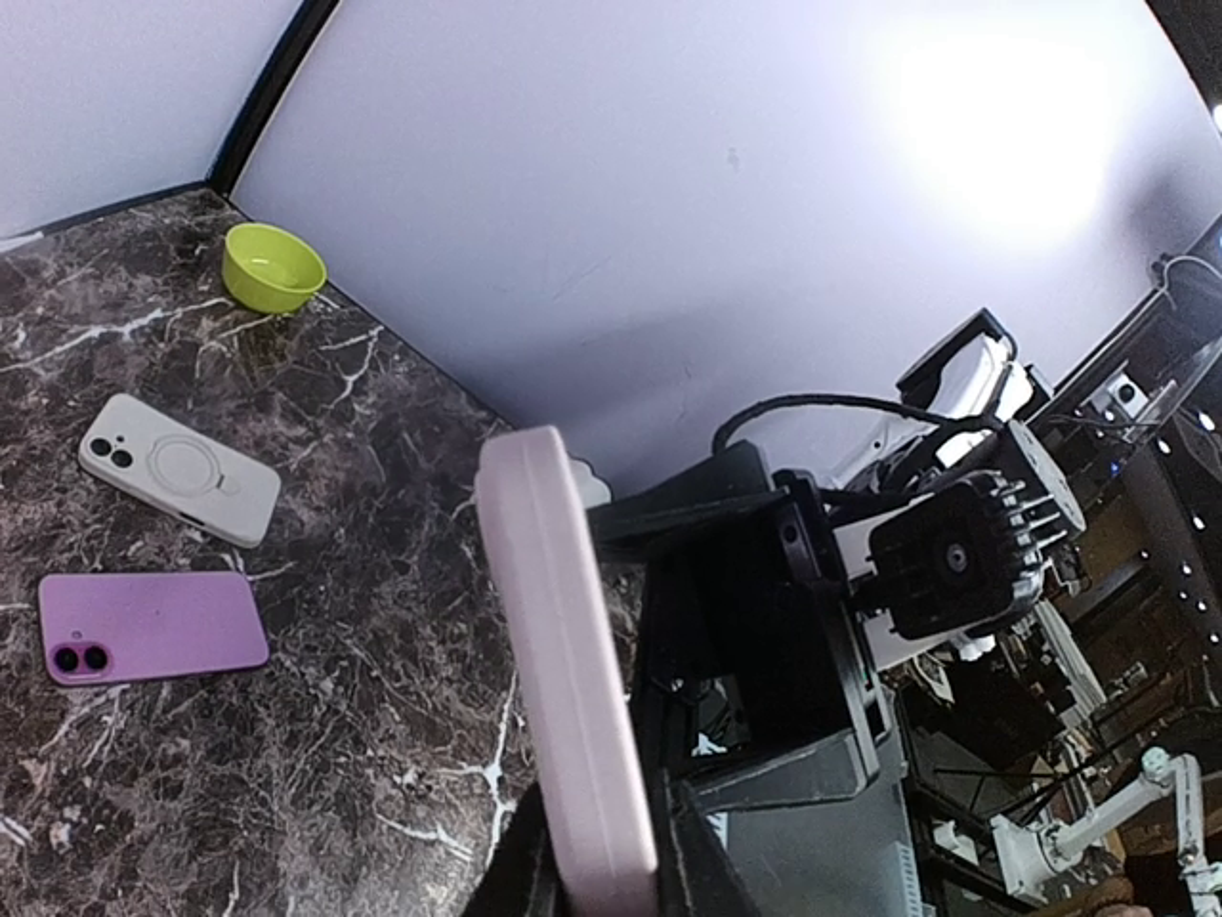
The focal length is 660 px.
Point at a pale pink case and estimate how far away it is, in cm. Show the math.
Pixel: (531, 520)
Edge pixels: (522, 687), (615, 666)
Apparent span = √((615 - 522)² + (687 - 666)²) = 95 px
True span ≈ 1.1 cm
Distance = focal length × true span / apparent span = 660 × 1.1 / 95 = 7.6 cm
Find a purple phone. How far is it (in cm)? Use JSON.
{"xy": [111, 625], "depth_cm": 30.0}
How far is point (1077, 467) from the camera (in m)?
0.691
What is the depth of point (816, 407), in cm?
76.0
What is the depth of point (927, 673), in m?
2.881
